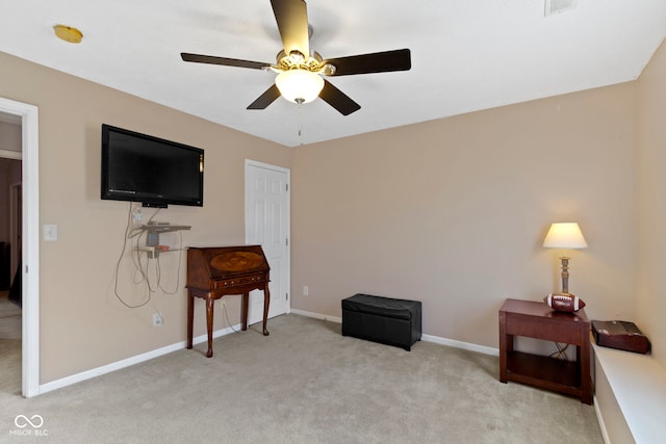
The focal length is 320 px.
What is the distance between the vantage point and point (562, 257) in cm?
274

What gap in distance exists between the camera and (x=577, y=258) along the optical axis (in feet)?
8.96

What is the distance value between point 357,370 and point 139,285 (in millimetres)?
2096

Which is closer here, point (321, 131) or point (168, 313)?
point (168, 313)

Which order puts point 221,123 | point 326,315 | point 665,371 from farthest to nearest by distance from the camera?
point 326,315, point 221,123, point 665,371

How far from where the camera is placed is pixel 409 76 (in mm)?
2492

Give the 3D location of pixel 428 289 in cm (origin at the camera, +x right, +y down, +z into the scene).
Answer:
(103, 73, 349)

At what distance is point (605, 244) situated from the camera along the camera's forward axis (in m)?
2.62

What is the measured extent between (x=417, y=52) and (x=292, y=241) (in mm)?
3013

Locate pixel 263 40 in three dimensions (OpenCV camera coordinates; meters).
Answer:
(-0.44, -1.15, 2.03)

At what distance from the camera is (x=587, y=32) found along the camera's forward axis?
194 cm

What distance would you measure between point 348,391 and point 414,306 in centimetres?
123

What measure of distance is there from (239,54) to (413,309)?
8.89 ft

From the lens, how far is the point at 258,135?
13.3ft

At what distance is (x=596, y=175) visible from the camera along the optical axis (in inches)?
105

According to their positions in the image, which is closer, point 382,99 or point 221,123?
point 382,99

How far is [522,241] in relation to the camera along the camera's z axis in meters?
2.97

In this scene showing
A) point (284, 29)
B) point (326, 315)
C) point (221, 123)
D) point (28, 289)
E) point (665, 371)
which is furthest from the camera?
point (326, 315)

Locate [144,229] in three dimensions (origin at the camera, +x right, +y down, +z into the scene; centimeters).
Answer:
(-171, 7, 291)

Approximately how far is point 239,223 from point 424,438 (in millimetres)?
2858

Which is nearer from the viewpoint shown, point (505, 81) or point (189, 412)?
point (189, 412)

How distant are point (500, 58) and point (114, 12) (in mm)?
2419

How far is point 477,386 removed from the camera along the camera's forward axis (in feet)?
8.16
